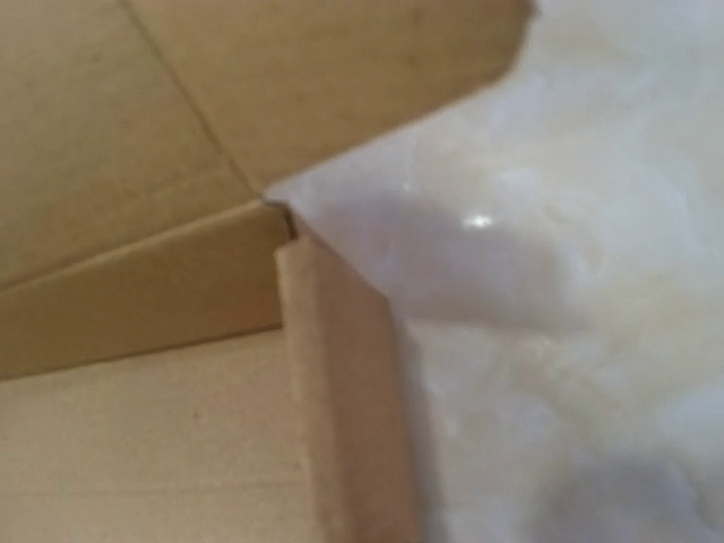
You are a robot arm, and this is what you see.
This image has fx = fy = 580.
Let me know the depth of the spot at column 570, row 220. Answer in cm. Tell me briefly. From the lens, the spot at column 570, row 220 is about 12.3 centimetres away.
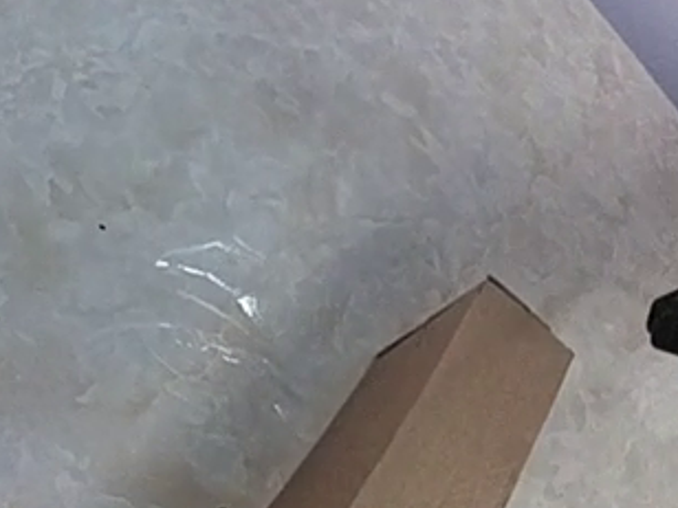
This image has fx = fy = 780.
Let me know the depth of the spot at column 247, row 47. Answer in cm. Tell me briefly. From the lens, the spot at column 247, row 47 is about 43.5 centimetres away.
